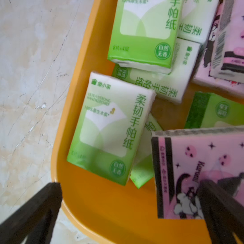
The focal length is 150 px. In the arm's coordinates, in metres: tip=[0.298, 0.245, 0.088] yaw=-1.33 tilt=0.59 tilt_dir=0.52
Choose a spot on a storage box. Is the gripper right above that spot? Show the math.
Storage box: at (109, 207)
Where the gripper would land: (137, 171)
Offset right in the picture: about -0.023 m
Offset up in the picture: about -0.026 m
Picture right, in the arm's axes = (cos(yaw), sin(yaw)) = (cos(-1.33), sin(-1.33)) = (0.238, -0.971)
Picture up, in the arm's axes = (-sin(yaw), cos(yaw)) = (0.971, 0.238)
Move = offset right * picture right + offset up * picture up = -0.023 * (0.238, -0.971) + (-0.026) * (0.971, 0.238) = (-0.031, 0.016) m
New position = tip + move = (0.298, 0.245) + (-0.031, 0.016) = (0.267, 0.261) m
Distance to move = sqrt((-0.031)^2 + 0.016^2) = 0.035 m
Lined up (within 0.02 m)? 0.035 >= 0.02, so no
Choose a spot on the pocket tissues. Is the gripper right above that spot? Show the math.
Pocket tissues: at (111, 127)
Where the gripper would land: (137, 171)
Offset right in the picture: about -0.017 m
Offset up in the picture: about 0.039 m
Picture right, in the arm's axes = (cos(yaw), sin(yaw)) = (cos(-1.33), sin(-1.33)) = (0.238, -0.971)
Picture up, in the arm's axes = (-sin(yaw), cos(yaw)) = (0.971, 0.238)
Move = offset right * picture right + offset up * picture up = -0.017 * (0.238, -0.971) + 0.039 * (0.971, 0.238) = (0.034, 0.026) m
New position = tip + move = (0.298, 0.245) + (0.034, 0.026) = (0.332, 0.271) m
Distance to move = sqrt(0.034^2 + 0.026^2) = 0.043 m
Lined up (within 0.02 m)? 0.043 >= 0.02, so no
